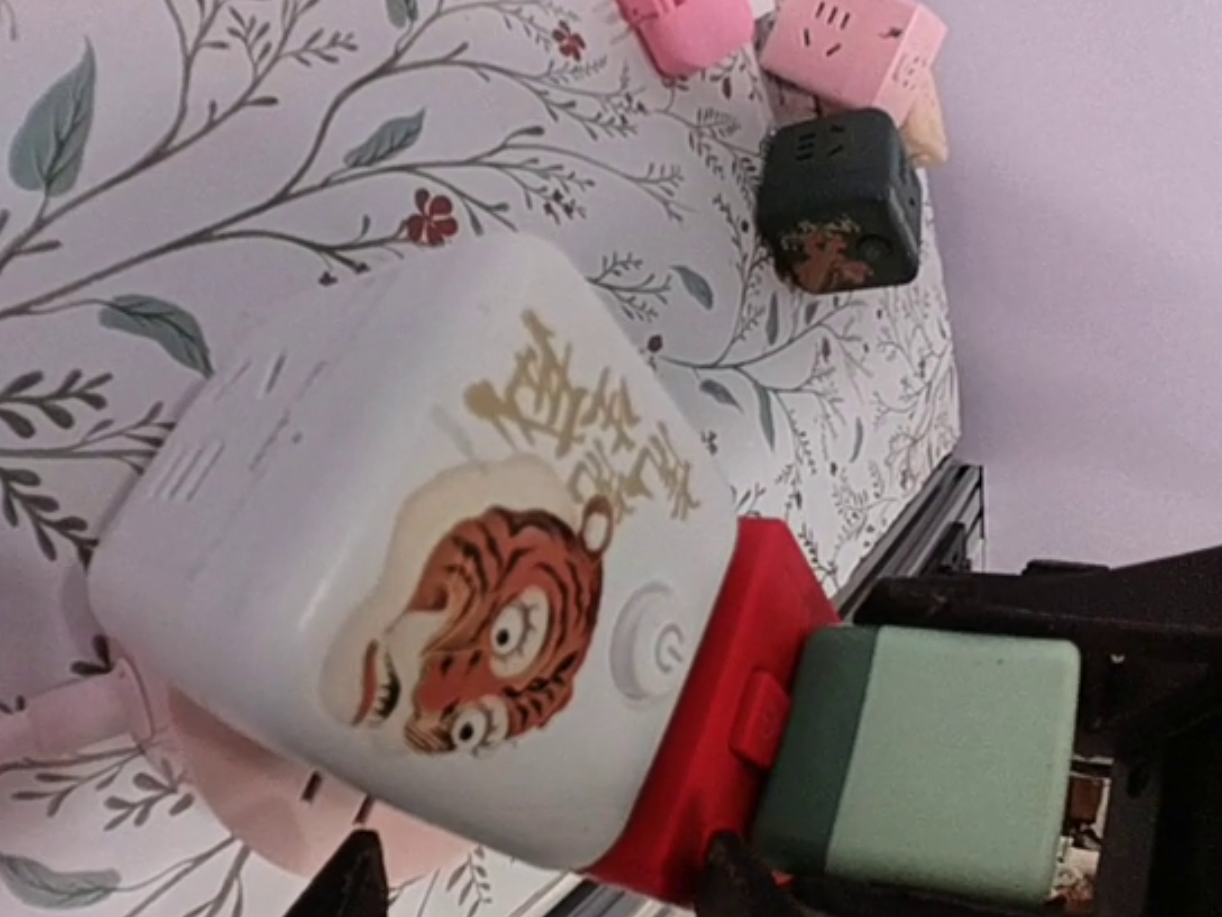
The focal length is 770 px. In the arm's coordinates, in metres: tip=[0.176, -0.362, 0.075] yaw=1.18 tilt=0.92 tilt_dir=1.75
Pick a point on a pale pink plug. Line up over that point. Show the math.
Pale pink plug: at (850, 41)
Going straight down, the gripper lands at: (543, 871)
Error right in the picture ≈ 0.219 m
Error up in the picture ≈ 0.240 m
Picture right, in the arm's axes = (cos(yaw), sin(yaw)) = (cos(1.18), sin(1.18)) = (0.381, 0.925)
Picture up, in the arm's axes = (-sin(yaw), cos(yaw)) = (-0.925, 0.381)
Move = error right × picture right + error up × picture up = 0.219 × (0.381, 0.925) + 0.240 × (-0.925, 0.381) = (-0.139, 0.294) m
Goal = tip + move = (0.176, -0.362) + (-0.139, 0.294) = (0.037, -0.068) m
Length of the move = √((-0.139)² + 0.294²) = 0.325 m
Lined up to begin with (within 0.02 m)? 0.325 ≥ 0.02, so no
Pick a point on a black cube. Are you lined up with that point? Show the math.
Black cube: at (841, 194)
Going straight down, the gripper lands at: (543, 871)
Error right in the picture ≈ 0.203 m
Error up in the picture ≈ 0.163 m
Picture right, in the arm's axes = (cos(yaw), sin(yaw)) = (cos(1.18), sin(1.18)) = (0.381, 0.925)
Picture up, in the arm's axes = (-sin(yaw), cos(yaw)) = (-0.925, 0.381)
Move = error right × picture right + error up × picture up = 0.203 × (0.381, 0.925) + 0.163 × (-0.925, 0.381) = (-0.073, 0.250) m
Goal = tip + move = (0.176, -0.362) + (-0.073, 0.250) = (0.103, -0.112) m
Length of the move = √((-0.073)² + 0.250²) = 0.260 m
Lined up (within 0.02 m)? 0.260 ≥ 0.02, so no
